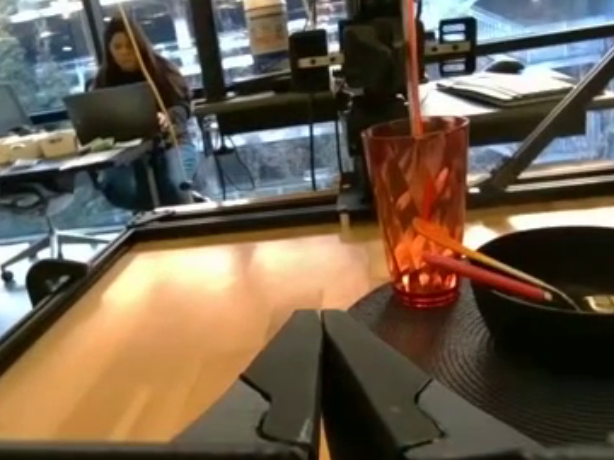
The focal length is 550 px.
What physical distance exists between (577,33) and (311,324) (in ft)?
11.676

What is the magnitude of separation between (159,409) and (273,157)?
262.7cm

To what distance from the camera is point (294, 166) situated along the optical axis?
2.993 meters

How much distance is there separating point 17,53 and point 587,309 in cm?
349.0

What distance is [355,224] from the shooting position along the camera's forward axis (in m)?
0.763

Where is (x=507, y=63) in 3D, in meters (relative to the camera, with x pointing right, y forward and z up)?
(0.514, 1.466, 0.428)

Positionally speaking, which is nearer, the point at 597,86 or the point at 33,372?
the point at 33,372

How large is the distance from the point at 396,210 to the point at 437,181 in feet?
0.139

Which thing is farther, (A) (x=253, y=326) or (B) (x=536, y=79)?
(B) (x=536, y=79)

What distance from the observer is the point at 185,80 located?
8.533 ft

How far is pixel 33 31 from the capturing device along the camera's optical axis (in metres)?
3.105

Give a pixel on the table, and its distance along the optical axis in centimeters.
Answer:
(176, 290), 61.3 centimeters

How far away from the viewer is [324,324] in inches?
3.79

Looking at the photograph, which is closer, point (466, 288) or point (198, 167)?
point (466, 288)

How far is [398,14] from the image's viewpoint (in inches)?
22.33

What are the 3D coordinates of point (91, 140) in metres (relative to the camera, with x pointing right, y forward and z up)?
(-0.888, 2.217, 0.367)

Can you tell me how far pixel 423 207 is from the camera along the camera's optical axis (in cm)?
48.0

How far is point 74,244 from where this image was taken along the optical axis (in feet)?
9.964
